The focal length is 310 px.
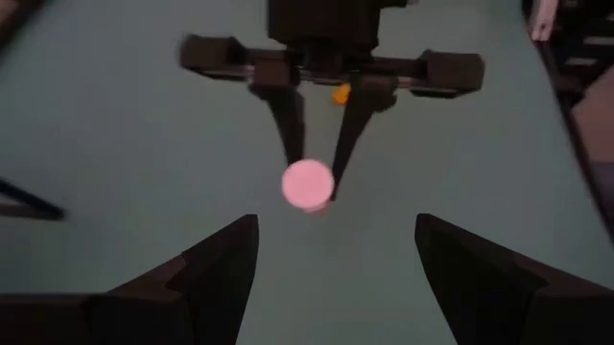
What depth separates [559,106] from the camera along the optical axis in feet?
1.182

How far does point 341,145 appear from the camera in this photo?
7.96 inches

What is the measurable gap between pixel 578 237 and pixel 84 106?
1.771 ft

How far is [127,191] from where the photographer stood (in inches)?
12.27

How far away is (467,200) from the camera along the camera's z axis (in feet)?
0.996

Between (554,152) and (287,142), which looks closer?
(287,142)

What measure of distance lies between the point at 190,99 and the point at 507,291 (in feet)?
1.225

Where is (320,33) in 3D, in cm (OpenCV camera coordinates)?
(0.6, -7.1, 15.5)

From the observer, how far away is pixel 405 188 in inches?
12.23

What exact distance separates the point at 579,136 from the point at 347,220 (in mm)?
281

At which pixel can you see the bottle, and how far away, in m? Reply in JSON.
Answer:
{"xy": [307, 185], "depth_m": 0.142}

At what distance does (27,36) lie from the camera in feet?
1.395

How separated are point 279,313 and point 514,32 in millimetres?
467

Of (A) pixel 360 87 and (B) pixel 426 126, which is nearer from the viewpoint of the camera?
(A) pixel 360 87

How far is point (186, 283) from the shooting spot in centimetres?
6.1

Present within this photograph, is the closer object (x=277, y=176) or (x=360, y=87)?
(x=360, y=87)

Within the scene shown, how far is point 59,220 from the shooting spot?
0.974 feet

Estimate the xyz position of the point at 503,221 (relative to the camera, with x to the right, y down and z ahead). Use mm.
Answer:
(184, 44, 293)
